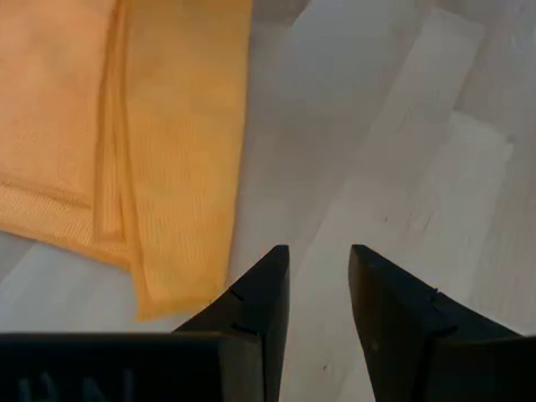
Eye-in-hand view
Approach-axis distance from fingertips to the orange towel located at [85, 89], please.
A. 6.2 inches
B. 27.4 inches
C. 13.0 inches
A. 6.2 inches
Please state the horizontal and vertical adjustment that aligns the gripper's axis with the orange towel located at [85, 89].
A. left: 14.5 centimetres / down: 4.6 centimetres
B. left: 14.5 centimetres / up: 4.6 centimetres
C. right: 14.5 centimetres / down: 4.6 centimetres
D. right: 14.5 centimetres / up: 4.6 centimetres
B. left: 14.5 centimetres / up: 4.6 centimetres
